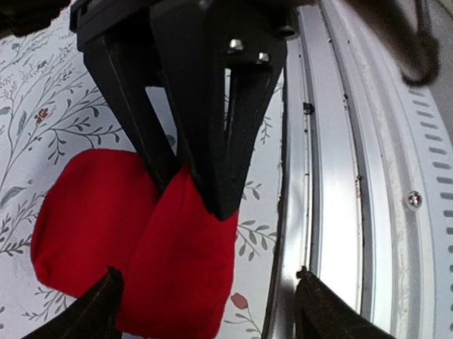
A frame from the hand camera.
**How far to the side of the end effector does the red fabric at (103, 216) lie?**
left 5.4 centimetres

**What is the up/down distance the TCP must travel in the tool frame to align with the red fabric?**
up 0.7 centimetres

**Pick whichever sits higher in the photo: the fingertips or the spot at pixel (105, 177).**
the spot at pixel (105, 177)

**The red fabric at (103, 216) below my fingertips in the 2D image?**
no

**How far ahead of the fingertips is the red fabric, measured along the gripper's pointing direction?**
3.4 centimetres

